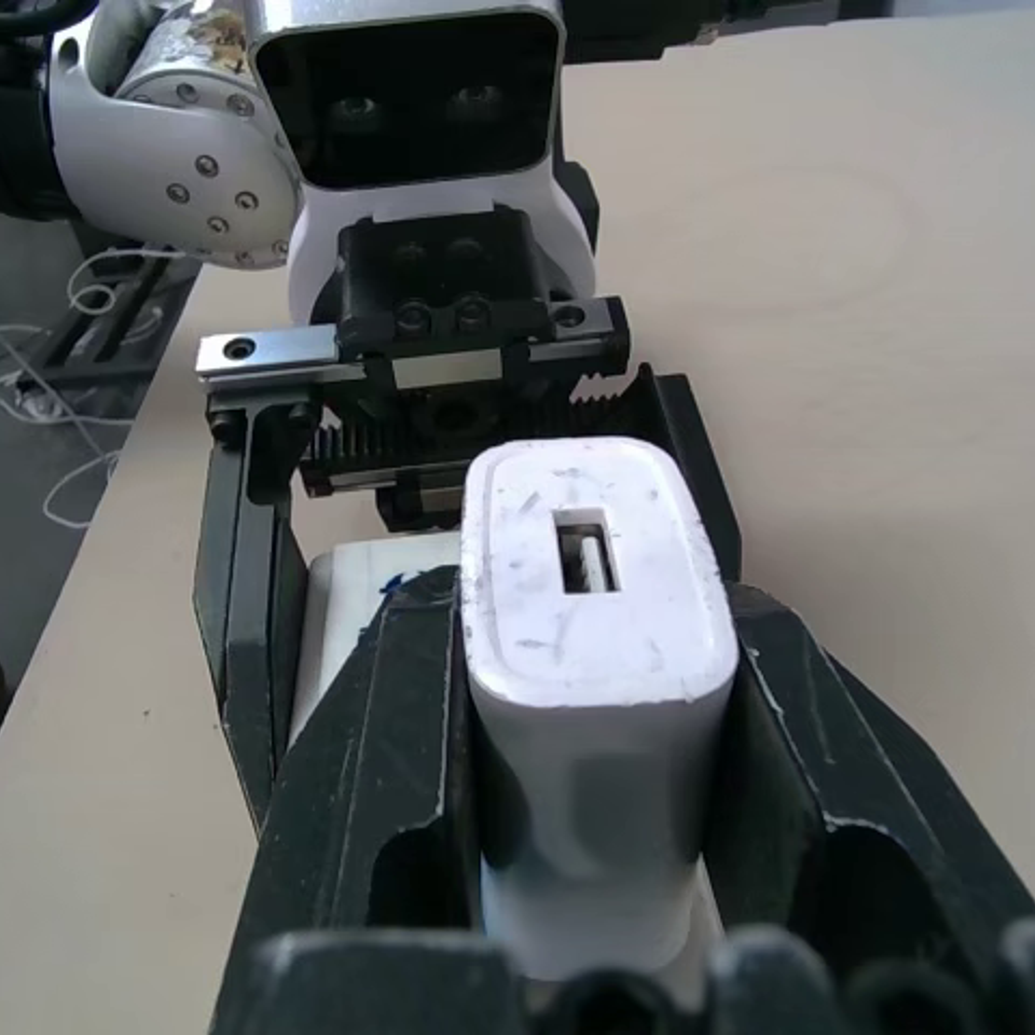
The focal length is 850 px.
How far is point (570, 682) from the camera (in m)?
0.068
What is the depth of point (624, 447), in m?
0.093
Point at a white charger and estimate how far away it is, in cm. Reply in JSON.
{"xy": [602, 645], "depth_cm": 7.1}
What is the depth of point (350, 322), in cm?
13.5
